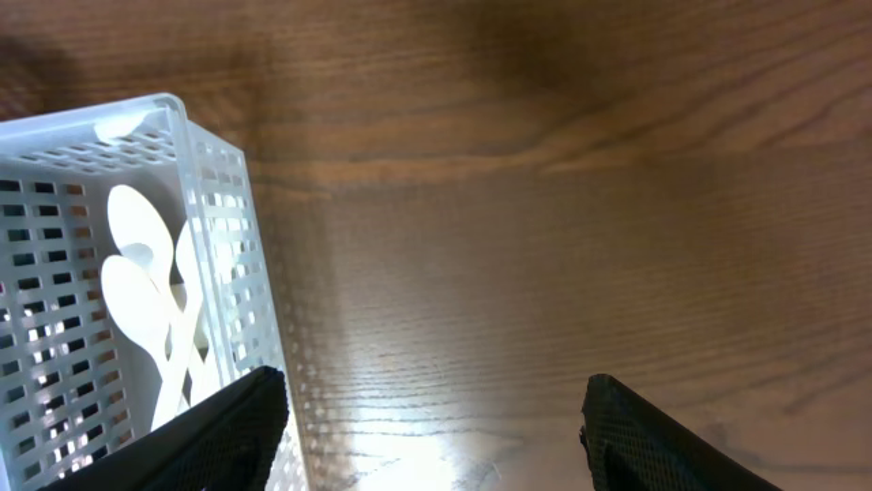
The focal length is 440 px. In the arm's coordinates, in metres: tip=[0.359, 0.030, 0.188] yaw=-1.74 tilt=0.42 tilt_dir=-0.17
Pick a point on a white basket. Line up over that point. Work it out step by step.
White basket: at (128, 142)
Spot straight below the gripper: (433, 293)
Offset right in the image ~ -0.164 m
Offset up in the image ~ 0.087 m
Image right, in the arm's axes = (cos(yaw), sin(yaw)) = (cos(-1.74), sin(-1.74)) = (-0.168, -0.986)
Image up, in the arm's axes = (-sin(yaw), cos(yaw)) = (0.986, -0.168)
Move = offset right * image right + offset up * image up = -0.164 * (-0.168, -0.986) + 0.087 * (0.986, -0.168) = (0.113, 0.147) m
New position = tip + move = (0.359, 0.030) + (0.113, 0.147) = (0.472, 0.177) m
Length of the move = sqrt(0.113**2 + 0.147**2) = 0.185 m
Lined up already (within 0.02 m)? 0.185 >= 0.02, so no
